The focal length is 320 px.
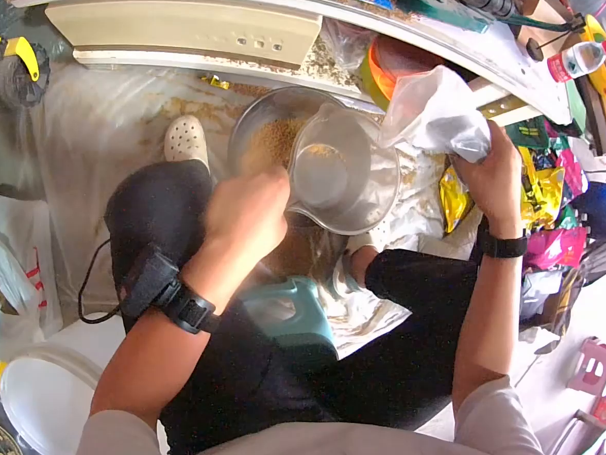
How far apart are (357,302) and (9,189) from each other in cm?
107.7

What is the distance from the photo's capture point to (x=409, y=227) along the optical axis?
902mm

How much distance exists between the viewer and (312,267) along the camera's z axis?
2.768ft

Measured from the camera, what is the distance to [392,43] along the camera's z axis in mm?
619

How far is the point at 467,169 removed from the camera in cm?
34.6

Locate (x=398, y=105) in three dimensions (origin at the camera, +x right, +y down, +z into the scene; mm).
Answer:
(114, -138, 335)

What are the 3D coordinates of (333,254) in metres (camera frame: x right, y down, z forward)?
(0.083, 0.074, 0.857)

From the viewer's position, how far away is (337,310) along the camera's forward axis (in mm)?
873

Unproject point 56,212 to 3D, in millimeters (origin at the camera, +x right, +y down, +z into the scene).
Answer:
(-663, -38, 665)

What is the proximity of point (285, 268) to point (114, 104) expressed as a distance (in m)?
0.649

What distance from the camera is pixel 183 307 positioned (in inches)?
10.71

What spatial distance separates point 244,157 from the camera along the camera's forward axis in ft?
2.483

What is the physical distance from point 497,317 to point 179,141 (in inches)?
28.82

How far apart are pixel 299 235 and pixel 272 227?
50.2 centimetres

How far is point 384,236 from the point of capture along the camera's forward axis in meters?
0.855

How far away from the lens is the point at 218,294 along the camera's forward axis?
29.2 cm
